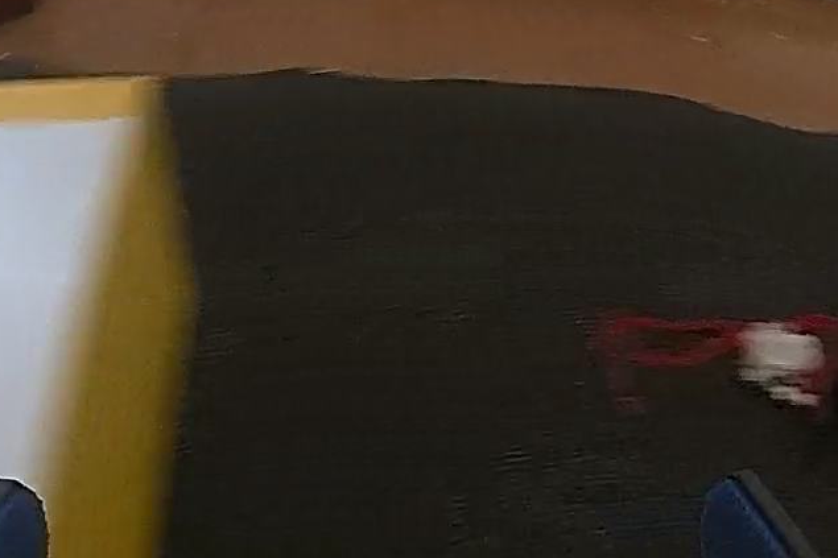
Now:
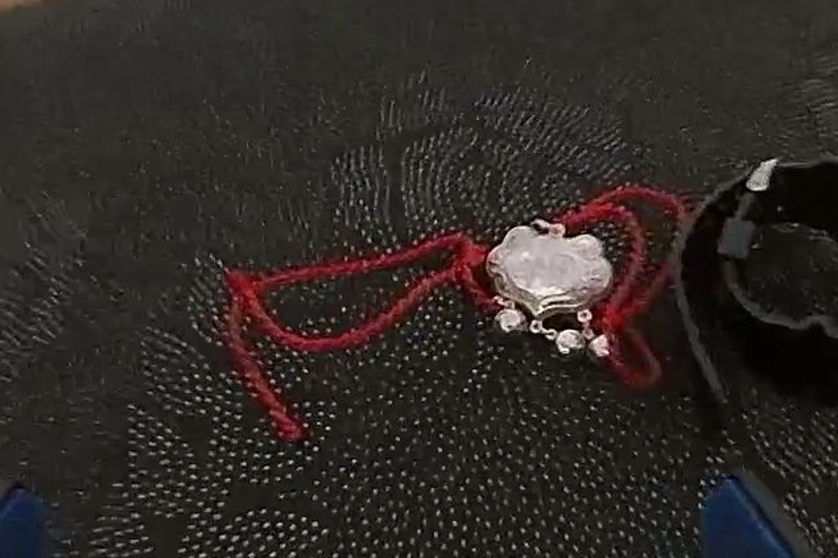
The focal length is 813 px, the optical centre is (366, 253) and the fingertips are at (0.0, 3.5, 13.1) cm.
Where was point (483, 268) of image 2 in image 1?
[740, 342]
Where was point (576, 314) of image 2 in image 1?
[793, 377]
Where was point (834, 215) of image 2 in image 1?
out of view
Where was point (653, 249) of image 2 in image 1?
[837, 351]
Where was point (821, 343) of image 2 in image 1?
out of view
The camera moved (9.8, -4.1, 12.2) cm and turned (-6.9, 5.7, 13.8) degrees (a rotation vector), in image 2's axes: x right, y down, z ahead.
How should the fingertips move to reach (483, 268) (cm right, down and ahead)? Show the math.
Match in image 1: (740, 342)
Lens distortion: too large to triangulate
Estimated depth ≈ 21.9 cm
Right of the camera = (x − centre x) × depth ÷ focal length = (483 − 366) × 21.9 ÷ 813 = 3.2 cm
Down from the camera = (y − centre y) × depth ÷ focal length = (268 − 253) × 21.9 ÷ 813 = 0.4 cm
From the fingertips = (right, down, depth) − fingertips = (3.2, 0.4, 21.9) − (0.0, 3.5, 13.1) = (3.2, -3.1, 8.8) cm
Between the fingers? no
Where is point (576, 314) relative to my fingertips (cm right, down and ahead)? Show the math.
Match in image 1: (793, 377)
Lens distortion: noticeable, but triangulation still works here
Corrected for the turn = (793, 377) rotated by (6.9, -5.7, -13.8) degrees = (699, 185)
Shift in y = 185 − 314 = -129 px
Pixels from centre = 185 − 253 = -68 px
Depth = (focal length × move down − pixels from centre × move ahead) ÷ shift = (813 × (-4.1) − (-68) × 12.2) ÷ (-129) = (-3333.3 − (-829.6)) ÷ (-129) = -2503.7 ÷ (-129) = 19.4 cm
Right of the camera = (x − centre x) × depth ÷ focal length = (576 − 366) × 19.4 ÷ 813 = 5.0 cm
Down from the camera = (y − centre y) × depth ÷ focal length = (314 − 253) × 19.4 ÷ 813 = 1.5 cm
From the fingertips = (right, down, depth) − fingertips = (5.0, 1.5, 19.4) − (0.0, 3.5, 13.1) = (5.0, -2.0, 6.3) cm
Between the fingers? no
